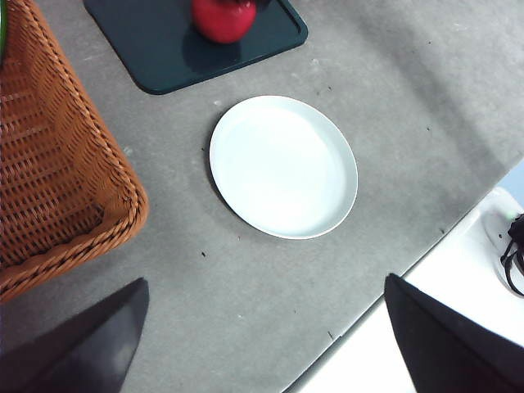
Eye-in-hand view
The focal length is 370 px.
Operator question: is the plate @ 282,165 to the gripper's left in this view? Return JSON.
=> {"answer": false}
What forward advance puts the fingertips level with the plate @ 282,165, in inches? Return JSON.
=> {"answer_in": 13.1}
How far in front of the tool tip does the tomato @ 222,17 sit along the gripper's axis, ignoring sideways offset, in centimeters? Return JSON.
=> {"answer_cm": 39.3}
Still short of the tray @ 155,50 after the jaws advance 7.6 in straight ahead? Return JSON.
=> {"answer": true}
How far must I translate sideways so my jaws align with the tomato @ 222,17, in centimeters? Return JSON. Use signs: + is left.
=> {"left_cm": 5.6}
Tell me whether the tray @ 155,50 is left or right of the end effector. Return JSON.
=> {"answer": "left"}
